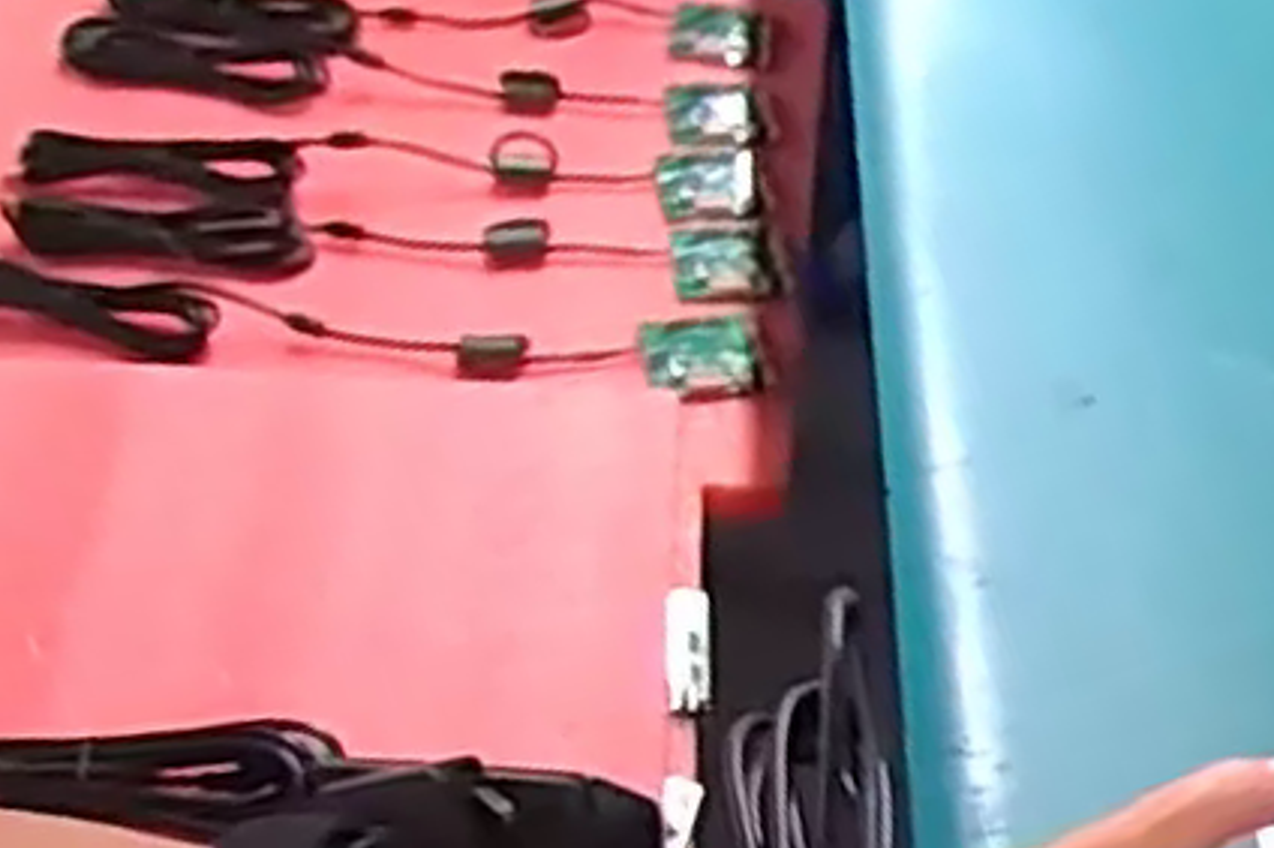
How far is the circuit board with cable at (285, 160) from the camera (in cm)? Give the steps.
Endpoints: (18, 155), (763, 184)
Physical span ≈ 39.6 cm
Apparent span = √((763 - 18)² + (184 - 155)²) = 746 px
Focal length ≈ 1960 px
Distance from the camera = focal length · physical span / apparent span = 1960 · 39.6 / 746 = 104.0 cm
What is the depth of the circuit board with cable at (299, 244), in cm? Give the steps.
Endpoints: (8, 229), (776, 269)
Physical span ≈ 39.1 cm
Apparent span = √((776 - 8)² + (269 - 229)²) = 769 px
Distance from the camera = focal length · physical span / apparent span = 1960 · 39.1 / 769 = 99.7 cm
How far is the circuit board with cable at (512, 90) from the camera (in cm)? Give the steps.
Endpoints: (60, 50), (761, 117)
Physical span ≈ 39.5 cm
Apparent span = √((761 - 60)² + (117 - 50)²) = 704 px
Distance from the camera = focal length · physical span / apparent span = 1960 · 39.5 / 704 = 110.0 cm
